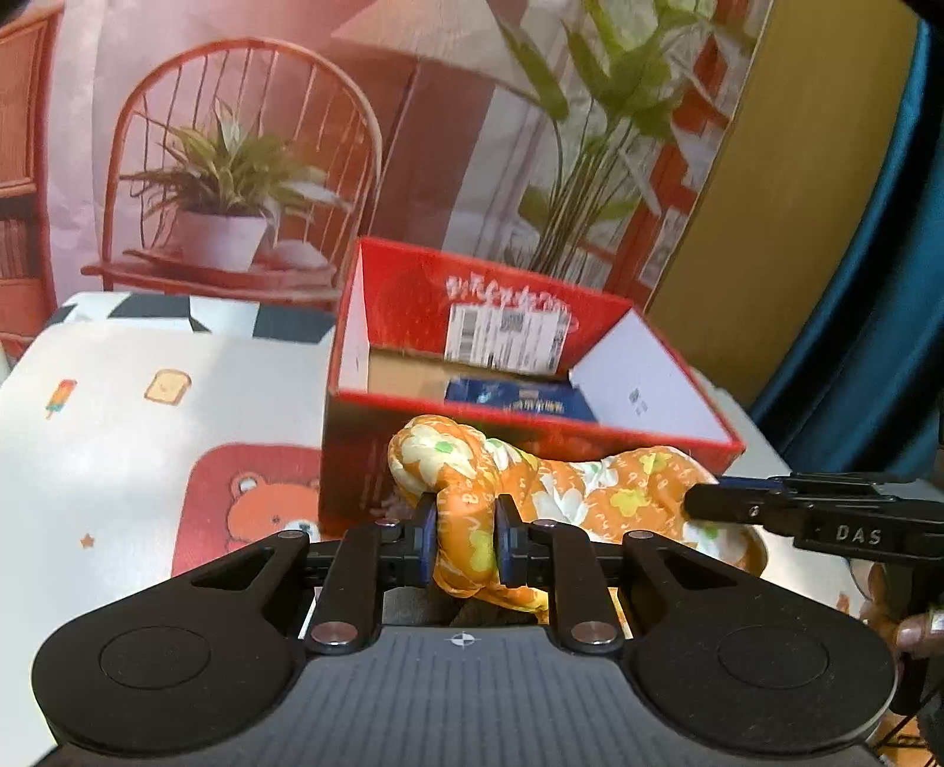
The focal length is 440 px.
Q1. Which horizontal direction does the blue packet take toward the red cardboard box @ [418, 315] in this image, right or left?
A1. Left

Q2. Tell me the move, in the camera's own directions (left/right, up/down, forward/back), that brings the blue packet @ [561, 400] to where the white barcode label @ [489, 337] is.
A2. 64 millimeters left, then 66 millimeters up, then 53 millimeters forward

